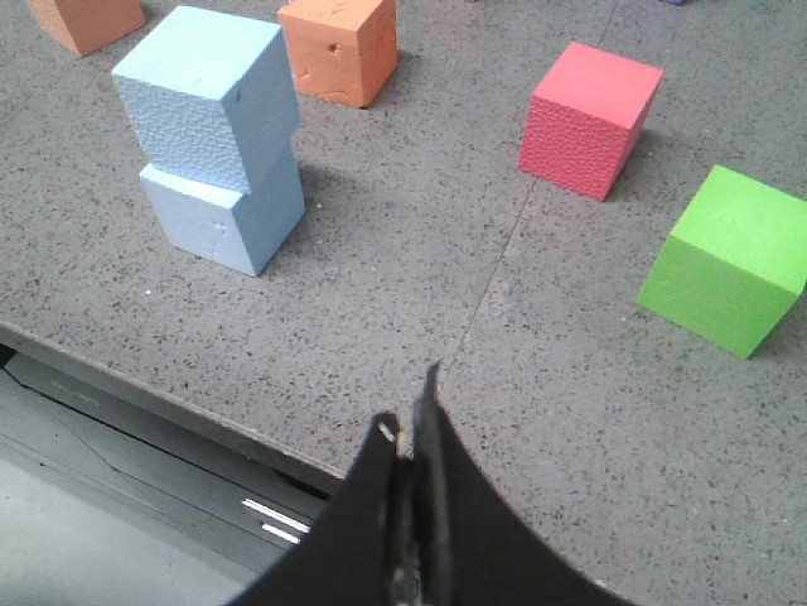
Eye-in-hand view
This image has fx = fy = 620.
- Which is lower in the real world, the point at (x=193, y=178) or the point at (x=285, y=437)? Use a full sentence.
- The one that's lower is the point at (x=285, y=437).
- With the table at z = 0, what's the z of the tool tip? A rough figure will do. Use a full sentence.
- The tool tip's height over the table is 18 centimetres.
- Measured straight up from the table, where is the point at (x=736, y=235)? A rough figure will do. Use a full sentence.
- Measured up from the table, the point at (x=736, y=235) is at 6 centimetres.
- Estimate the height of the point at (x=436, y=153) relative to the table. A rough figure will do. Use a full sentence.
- Measured up from the table, the point at (x=436, y=153) is at 0 centimetres.
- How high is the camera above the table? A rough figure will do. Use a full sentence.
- The camera is 29 centimetres above the table.
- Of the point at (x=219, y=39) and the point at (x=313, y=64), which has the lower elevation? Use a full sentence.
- Of the point at (x=219, y=39) and the point at (x=313, y=64), the point at (x=313, y=64) is lower.
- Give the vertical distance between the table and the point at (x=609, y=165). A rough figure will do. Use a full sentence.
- Relative to the table, the height of the point at (x=609, y=165) is 3 centimetres.
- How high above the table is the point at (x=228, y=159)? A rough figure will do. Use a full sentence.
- Relative to the table, the height of the point at (x=228, y=159) is 8 centimetres.
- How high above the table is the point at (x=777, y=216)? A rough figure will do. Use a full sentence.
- The point at (x=777, y=216) is 6 centimetres above the table.
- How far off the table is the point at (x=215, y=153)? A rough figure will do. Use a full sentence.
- The point at (x=215, y=153) is 8 centimetres above the table.
